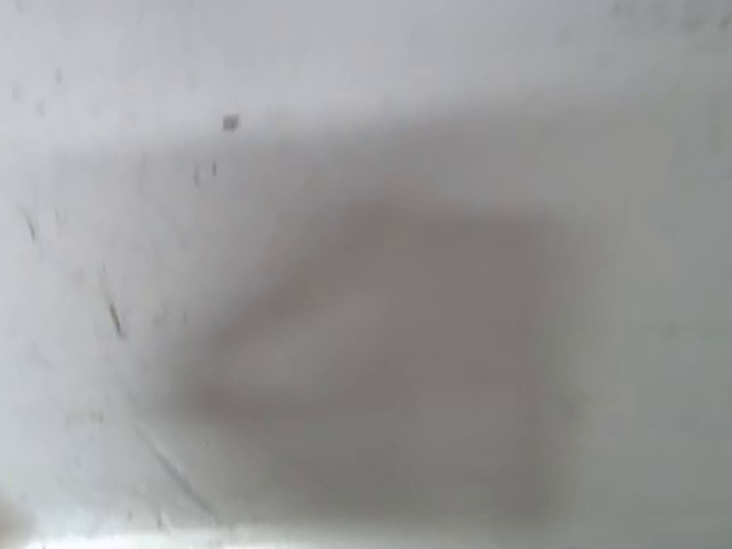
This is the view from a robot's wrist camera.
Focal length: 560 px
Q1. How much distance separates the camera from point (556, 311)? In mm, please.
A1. It's about 133 millimetres away.

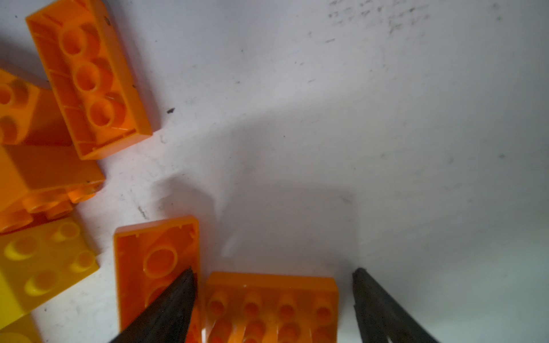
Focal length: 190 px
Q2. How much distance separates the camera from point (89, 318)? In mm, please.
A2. It's about 110 millimetres away.

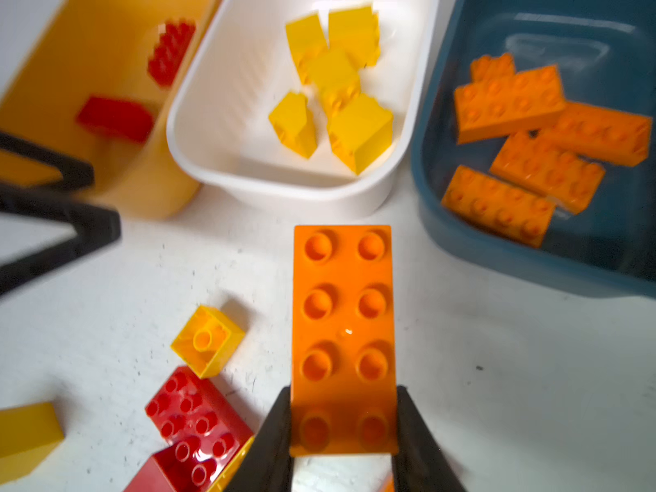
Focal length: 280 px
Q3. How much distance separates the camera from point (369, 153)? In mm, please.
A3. It's about 208 millimetres away.

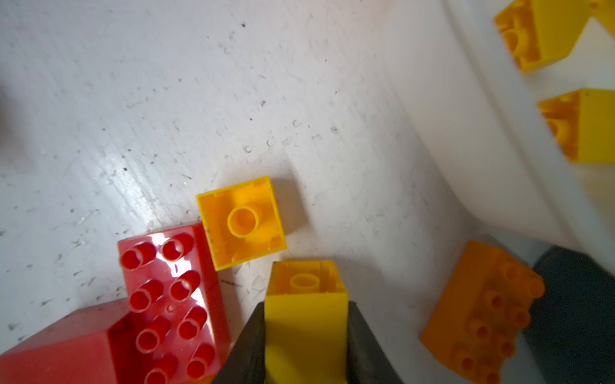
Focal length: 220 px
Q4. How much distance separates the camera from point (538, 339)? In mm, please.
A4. It's about 132 millimetres away.

